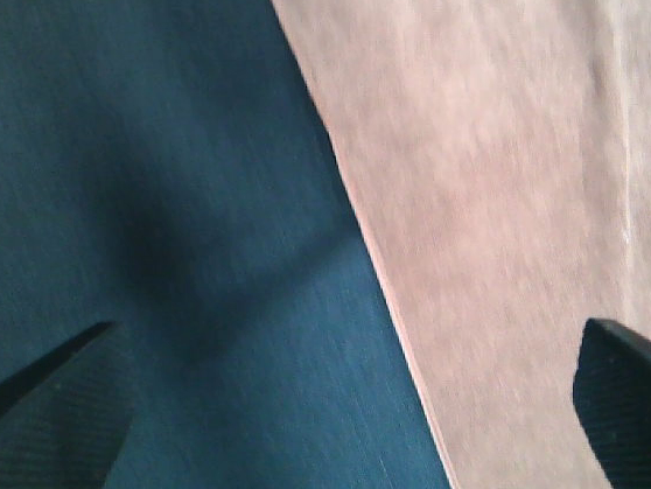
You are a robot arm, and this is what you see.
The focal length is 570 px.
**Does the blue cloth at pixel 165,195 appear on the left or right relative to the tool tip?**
Left!

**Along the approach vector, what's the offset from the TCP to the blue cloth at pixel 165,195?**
6.0 inches ahead.

